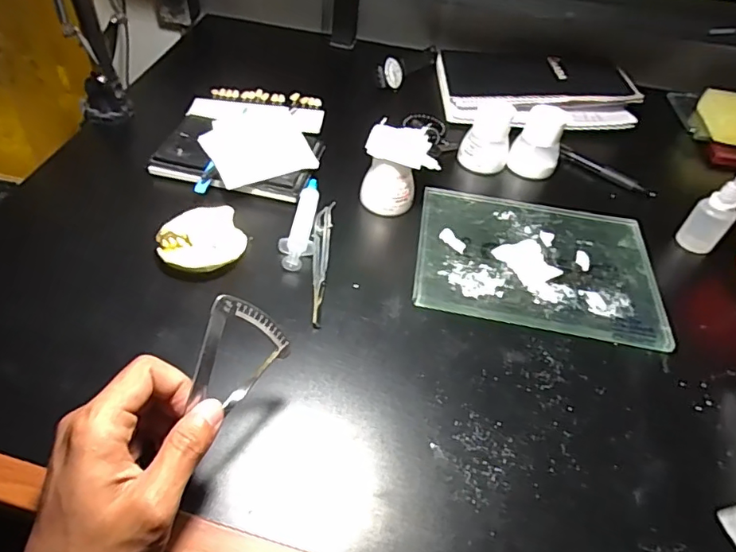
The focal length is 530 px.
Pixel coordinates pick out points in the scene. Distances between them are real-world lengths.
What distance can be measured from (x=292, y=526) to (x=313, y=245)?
0.228 metres

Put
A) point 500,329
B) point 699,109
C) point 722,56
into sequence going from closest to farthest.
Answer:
point 500,329 → point 699,109 → point 722,56

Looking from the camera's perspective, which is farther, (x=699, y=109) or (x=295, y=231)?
(x=699, y=109)

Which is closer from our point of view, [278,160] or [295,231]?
[295,231]

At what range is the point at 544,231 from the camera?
0.493 m

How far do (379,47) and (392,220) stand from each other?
1.155ft

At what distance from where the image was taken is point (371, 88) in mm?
660

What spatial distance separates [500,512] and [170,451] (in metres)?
0.199

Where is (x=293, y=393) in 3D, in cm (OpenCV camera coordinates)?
(-5.3, 8.2, 36.4)

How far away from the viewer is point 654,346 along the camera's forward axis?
0.428 metres

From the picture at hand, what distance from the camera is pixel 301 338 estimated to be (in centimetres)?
39.5

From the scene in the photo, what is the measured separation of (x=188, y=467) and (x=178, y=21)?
2.199ft

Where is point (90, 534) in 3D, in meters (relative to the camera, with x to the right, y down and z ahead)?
(-0.128, 0.120, 0.234)

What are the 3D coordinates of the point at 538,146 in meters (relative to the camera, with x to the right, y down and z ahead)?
(0.173, -0.132, 0.557)

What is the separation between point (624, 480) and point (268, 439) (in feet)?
0.750

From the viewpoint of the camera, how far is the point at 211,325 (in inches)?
11.54

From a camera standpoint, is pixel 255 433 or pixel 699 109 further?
pixel 699 109

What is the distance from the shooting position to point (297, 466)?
0.333 meters

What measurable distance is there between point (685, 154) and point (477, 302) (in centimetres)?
40.6

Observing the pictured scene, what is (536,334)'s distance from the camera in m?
0.424

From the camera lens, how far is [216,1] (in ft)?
2.486

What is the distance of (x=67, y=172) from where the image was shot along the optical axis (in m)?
0.536

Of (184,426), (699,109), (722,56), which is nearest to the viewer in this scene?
(184,426)
